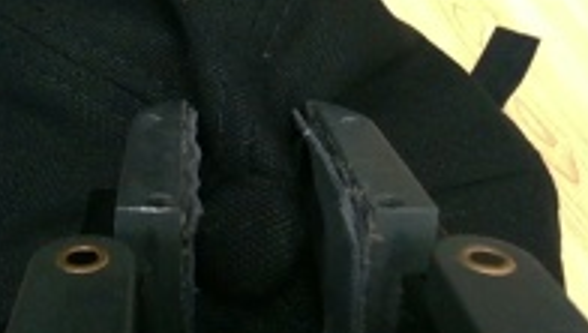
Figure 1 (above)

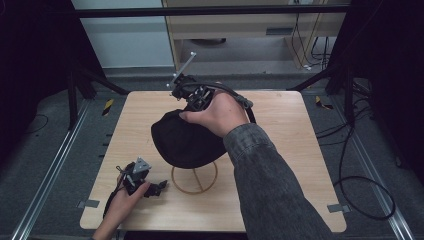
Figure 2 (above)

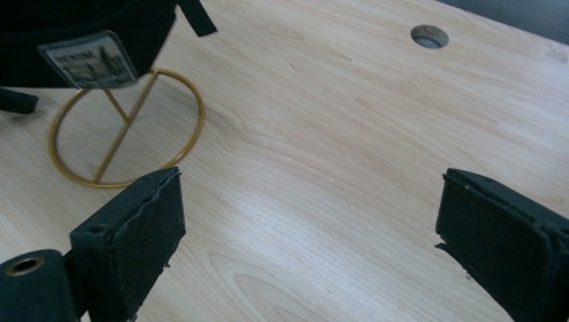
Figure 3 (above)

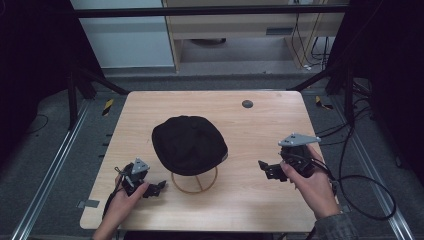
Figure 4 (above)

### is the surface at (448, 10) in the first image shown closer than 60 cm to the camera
Yep.

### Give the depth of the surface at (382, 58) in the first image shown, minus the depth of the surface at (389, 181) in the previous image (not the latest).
-12.8 cm.

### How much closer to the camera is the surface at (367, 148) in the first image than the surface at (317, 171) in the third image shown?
18.9 cm.

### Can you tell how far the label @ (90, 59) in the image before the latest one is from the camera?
Approx. 15.0 cm.

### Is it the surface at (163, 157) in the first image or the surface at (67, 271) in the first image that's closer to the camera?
The surface at (67, 271) in the first image.

